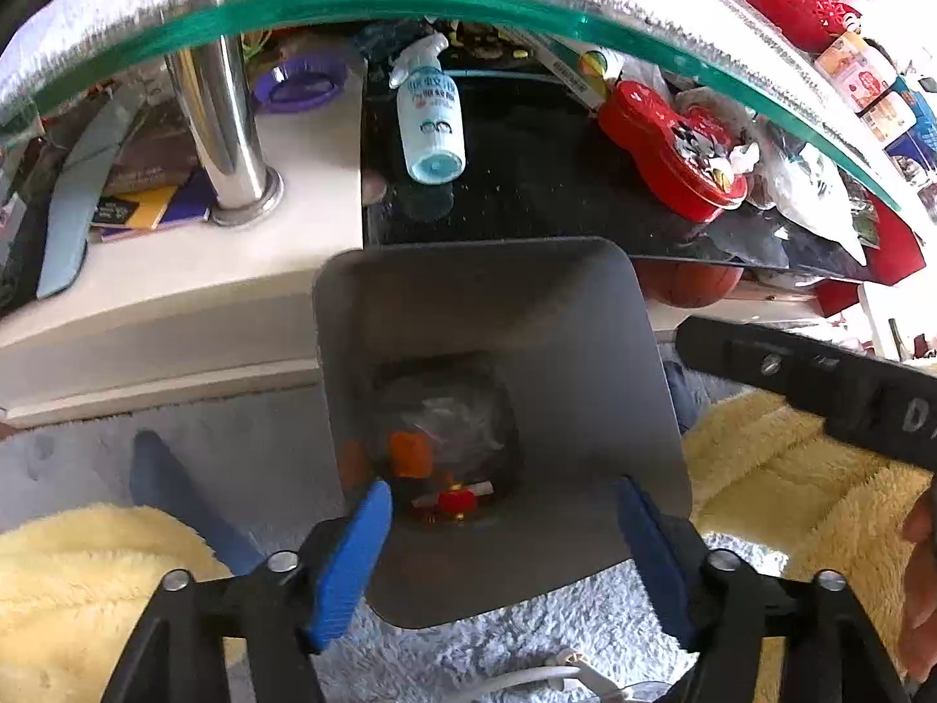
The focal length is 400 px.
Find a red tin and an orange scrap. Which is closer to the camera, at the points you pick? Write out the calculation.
Red tin: pixel (668, 153), depth ≈ 27.6 cm
Orange scrap: pixel (410, 452), depth ≈ 18.3 cm
Depths: 18.3 < 27.6
Closer: orange scrap
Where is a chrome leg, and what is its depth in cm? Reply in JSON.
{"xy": [223, 130], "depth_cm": 13.3}
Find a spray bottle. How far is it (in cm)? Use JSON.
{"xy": [431, 123], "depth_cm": 21.3}
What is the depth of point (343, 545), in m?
0.084
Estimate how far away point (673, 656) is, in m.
0.423
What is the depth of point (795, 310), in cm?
60.9
